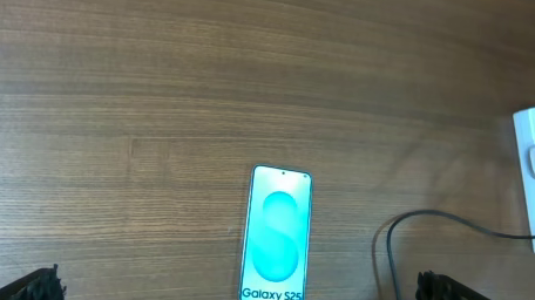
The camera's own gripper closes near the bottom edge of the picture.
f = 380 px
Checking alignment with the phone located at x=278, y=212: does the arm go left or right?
Right.
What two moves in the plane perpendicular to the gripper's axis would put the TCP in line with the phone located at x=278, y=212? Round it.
3cm right / 16cm down.
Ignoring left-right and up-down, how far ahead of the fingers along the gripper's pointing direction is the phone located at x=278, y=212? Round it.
27cm.
